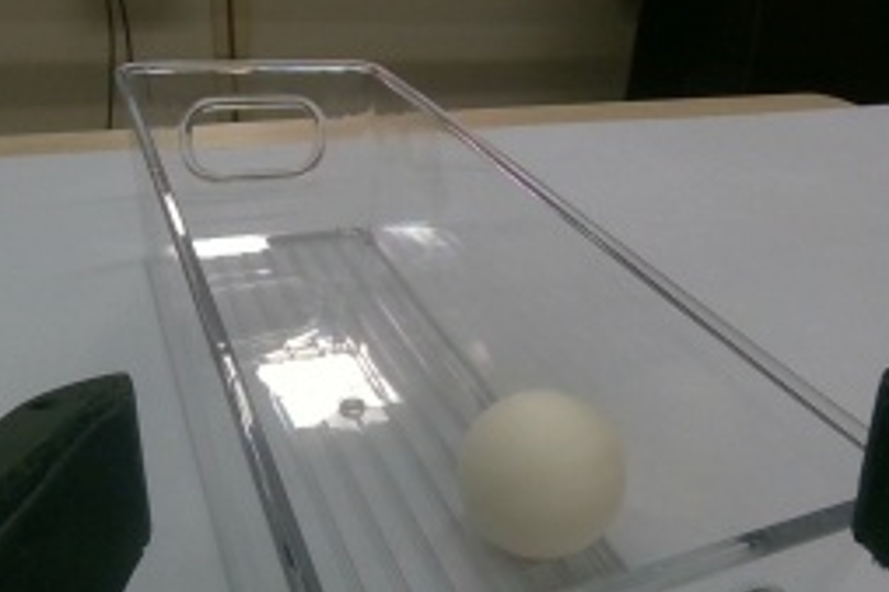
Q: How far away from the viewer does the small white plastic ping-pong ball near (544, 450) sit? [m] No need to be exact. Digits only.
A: 0.17
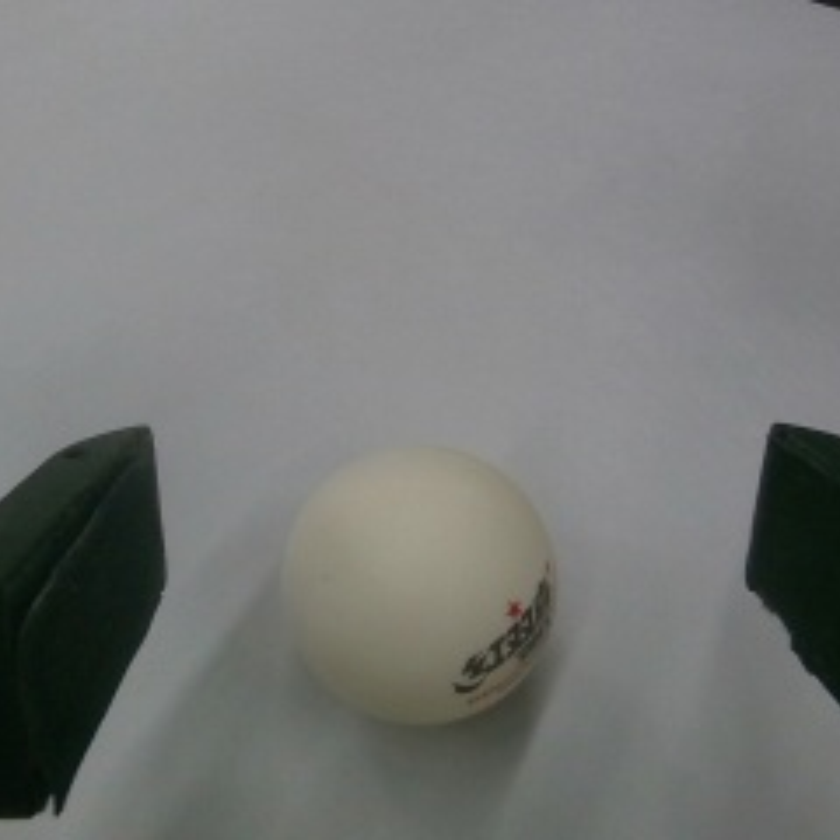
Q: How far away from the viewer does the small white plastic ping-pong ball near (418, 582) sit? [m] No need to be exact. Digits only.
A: 0.10
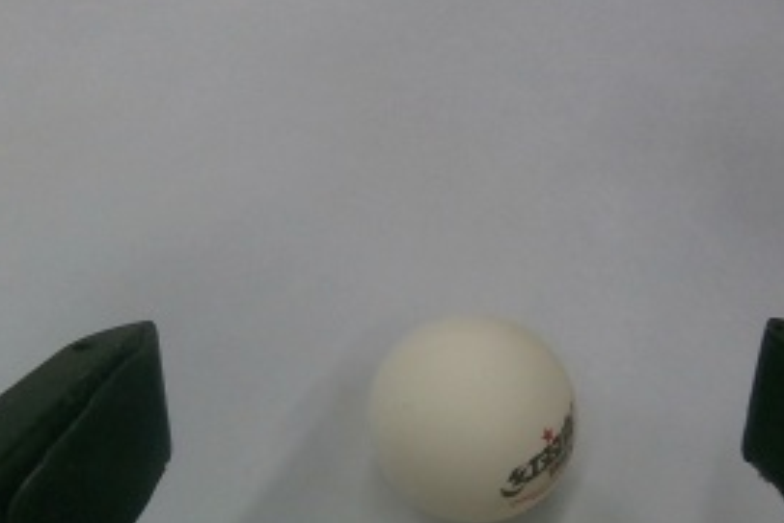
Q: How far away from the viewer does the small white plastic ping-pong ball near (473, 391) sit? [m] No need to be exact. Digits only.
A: 0.11
